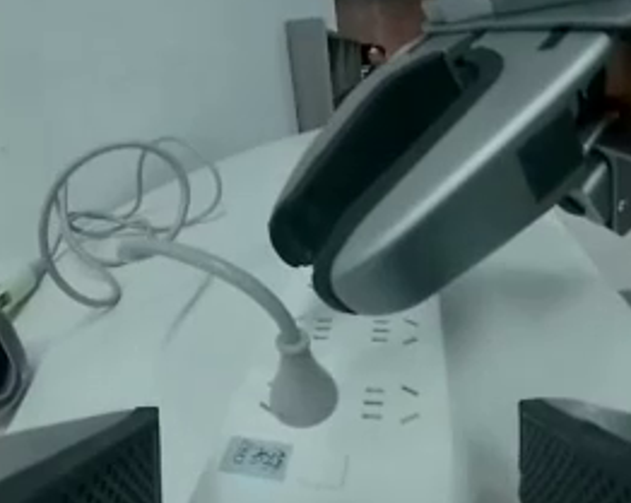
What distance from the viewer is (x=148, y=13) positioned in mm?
495

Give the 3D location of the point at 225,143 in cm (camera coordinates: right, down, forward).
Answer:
(-19.7, -23.3, 75.9)

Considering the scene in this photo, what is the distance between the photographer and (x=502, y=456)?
5.12 inches

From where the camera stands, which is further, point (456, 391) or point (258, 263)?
point (258, 263)

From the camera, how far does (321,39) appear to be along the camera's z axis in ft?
3.58

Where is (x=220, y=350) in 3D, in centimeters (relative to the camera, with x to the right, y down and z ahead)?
(-5.8, 6.0, 21.5)

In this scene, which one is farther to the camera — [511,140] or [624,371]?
[624,371]

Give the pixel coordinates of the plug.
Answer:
(299, 391)

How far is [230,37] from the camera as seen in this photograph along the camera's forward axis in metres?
0.75

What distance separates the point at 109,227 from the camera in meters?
0.40

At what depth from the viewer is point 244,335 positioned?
0.22 meters

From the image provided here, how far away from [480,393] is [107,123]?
52.2 cm

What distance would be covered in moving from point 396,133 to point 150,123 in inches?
20.29

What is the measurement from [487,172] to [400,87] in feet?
0.20

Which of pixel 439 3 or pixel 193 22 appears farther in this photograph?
pixel 193 22

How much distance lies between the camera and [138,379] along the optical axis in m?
0.20

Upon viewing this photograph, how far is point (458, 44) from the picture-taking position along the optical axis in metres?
0.12

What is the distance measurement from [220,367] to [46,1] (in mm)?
457
